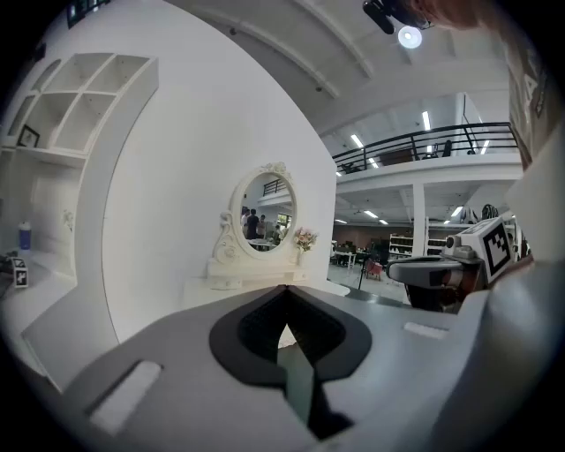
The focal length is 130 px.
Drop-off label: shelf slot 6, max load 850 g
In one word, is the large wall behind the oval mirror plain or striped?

Plain

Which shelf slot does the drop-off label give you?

The label gives shelf slot 6.

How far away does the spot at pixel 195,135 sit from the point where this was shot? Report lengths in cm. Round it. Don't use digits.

Sixty-two centimetres

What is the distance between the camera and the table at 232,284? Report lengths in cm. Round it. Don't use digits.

Sixty-six centimetres

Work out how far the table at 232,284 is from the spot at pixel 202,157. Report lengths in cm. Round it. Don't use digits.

Seventy-four centimetres

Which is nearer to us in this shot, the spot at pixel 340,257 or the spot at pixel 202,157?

The spot at pixel 202,157

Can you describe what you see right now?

I see my dark gripper jaws in front of a white vanity with an oval mirror and a vase of flowers, with white shelves to the left and a large open room with an upper railing to the right.

